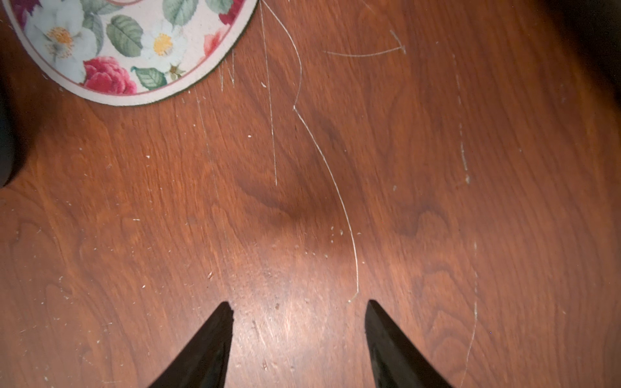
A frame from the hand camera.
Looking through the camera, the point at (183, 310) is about 6 inches away.
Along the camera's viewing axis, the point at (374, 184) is 5 inches out.
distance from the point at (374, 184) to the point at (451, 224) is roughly 2 inches
